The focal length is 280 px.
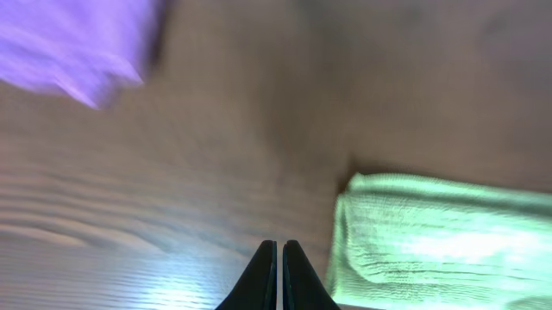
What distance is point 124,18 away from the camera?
0.218 metres

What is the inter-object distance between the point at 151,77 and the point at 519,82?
1.228 ft

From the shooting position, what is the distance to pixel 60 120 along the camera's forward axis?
0.795ft

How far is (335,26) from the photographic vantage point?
0.913 ft

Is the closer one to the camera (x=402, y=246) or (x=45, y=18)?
(x=45, y=18)

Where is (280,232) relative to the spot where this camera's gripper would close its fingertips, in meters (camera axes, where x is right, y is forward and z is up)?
(0.003, 0.158, -0.036)

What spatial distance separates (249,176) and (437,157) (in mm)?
186

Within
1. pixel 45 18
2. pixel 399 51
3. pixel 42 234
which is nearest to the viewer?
pixel 45 18

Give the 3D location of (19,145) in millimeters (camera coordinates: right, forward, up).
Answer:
(-221, 237, 9)

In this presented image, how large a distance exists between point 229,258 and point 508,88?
331mm

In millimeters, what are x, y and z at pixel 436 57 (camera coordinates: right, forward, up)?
(164, 287, 102)

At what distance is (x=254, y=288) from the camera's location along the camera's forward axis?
6.1 centimetres

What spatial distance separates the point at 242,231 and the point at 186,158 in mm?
82

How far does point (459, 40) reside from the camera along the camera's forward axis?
0.291 metres

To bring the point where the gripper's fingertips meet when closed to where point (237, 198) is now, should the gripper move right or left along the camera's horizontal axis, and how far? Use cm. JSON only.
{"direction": "left", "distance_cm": 3.5}

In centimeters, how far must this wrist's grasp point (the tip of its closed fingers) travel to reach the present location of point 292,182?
16.4

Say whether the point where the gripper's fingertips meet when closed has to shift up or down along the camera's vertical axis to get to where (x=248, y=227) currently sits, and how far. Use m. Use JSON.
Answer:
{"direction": "down", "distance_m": 0.031}

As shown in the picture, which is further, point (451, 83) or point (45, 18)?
point (451, 83)

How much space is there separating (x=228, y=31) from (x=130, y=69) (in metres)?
0.097

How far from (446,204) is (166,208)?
264 mm

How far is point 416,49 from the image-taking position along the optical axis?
0.935 ft

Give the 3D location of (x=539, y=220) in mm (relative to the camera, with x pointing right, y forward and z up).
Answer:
(265, 281, -66)

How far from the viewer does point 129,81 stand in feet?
0.826

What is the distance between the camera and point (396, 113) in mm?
276

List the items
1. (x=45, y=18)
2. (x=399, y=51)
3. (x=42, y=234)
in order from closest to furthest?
(x=45, y=18)
(x=42, y=234)
(x=399, y=51)

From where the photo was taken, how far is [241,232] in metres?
0.249
